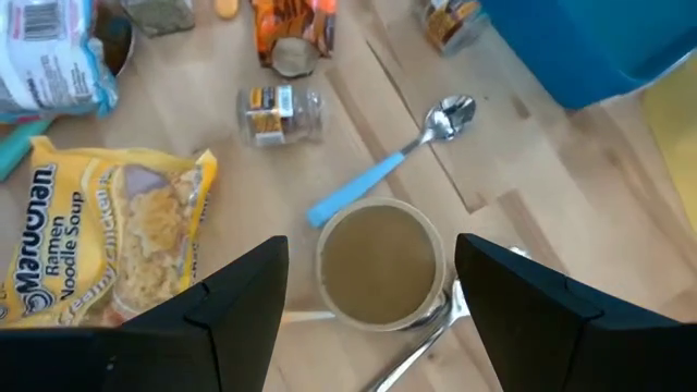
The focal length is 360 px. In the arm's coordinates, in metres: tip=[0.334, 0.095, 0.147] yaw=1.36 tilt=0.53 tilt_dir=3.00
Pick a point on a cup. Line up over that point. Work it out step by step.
Cup: at (380, 262)
Spot straight below the gripper: (375, 254)
Gap right in the picture ≈ 0.003 m
Gap up in the picture ≈ -0.003 m
Picture right, in the arm's axes = (cos(yaw), sin(yaw)) = (cos(1.36), sin(1.36)) = (0.209, 0.978)
Picture up, in the arm's axes = (-sin(yaw), cos(yaw)) = (-0.978, 0.209)
Move = gap right · picture right + gap up · picture up = 0.003 · (0.209, 0.978) + (-0.003) · (-0.978, 0.209) = (0.004, 0.002) m
New position = tip + move = (0.334, 0.095) + (0.004, 0.002) = (0.338, 0.097) m
Length of the move = √(0.004² + 0.002²) = 0.004 m
Lined up before the move (within 0.02 m)? 0.004 < 0.02, so yes
